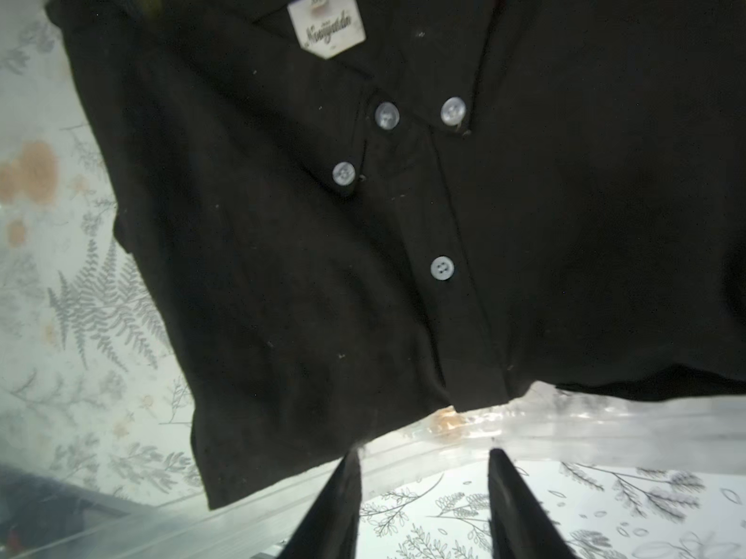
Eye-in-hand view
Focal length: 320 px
If I wanted my jaws lined up with the folded shirt at 501,221, how far would I slide sideways?
Answer:
Right by 0.036 m
How far to the side of the end effector does the neck label at 326,27 lie?
Answer:
Left by 0.045 m
Is the folded shirt at 501,221 beyond where the jaws end up after a 0.04 m advance along their pointing direction?
Answer:
Yes
Along the gripper's pointing direction, would the neck label at 326,27 lie beyond a 0.048 m advance?
Answer:
Yes
